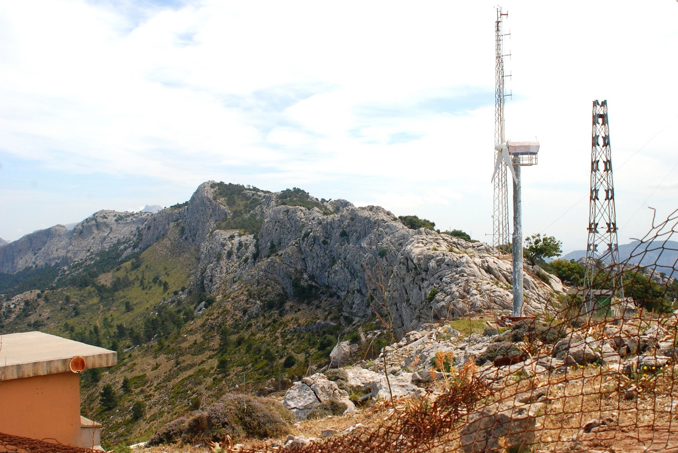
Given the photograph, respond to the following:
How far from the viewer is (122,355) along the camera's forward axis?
5825cm

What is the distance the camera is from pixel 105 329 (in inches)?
2913

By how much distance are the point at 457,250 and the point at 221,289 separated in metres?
48.2

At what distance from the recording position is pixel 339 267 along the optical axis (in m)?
53.1

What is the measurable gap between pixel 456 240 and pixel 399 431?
1342 inches

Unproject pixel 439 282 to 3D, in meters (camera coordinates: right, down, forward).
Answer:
(6.16, 3.41, 26.28)

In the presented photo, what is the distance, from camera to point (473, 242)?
128 ft

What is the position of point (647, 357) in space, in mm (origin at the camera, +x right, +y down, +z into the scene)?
(4073, 1724, 5691)

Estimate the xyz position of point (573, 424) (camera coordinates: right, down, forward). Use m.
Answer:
(2.67, 2.24, 4.89)

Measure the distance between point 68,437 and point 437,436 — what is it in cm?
525

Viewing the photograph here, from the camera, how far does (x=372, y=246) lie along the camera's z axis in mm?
46188

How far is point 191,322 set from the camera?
60375 millimetres

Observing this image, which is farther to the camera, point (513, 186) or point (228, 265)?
point (228, 265)

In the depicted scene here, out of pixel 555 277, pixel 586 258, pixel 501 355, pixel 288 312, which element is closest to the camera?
pixel 501 355

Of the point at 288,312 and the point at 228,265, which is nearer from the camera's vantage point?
the point at 288,312

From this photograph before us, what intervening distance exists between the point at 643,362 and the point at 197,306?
67.3m

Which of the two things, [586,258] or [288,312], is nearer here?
[586,258]

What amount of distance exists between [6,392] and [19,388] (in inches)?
5.9

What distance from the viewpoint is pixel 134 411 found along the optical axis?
38.6m

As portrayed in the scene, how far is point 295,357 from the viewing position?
136ft

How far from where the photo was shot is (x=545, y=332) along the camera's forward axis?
13.2 ft

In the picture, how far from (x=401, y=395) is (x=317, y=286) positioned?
49.1 metres

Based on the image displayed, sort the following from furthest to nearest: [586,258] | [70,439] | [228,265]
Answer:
[228,265] > [586,258] > [70,439]
